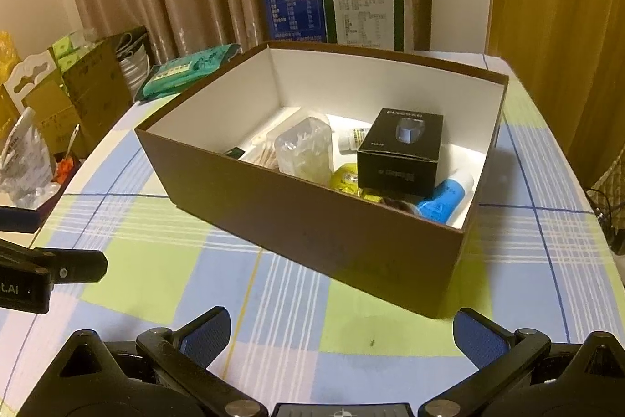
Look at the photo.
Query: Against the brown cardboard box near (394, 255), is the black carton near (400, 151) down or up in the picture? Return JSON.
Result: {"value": "up"}
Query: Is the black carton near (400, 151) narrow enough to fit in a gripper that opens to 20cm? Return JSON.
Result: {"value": true}
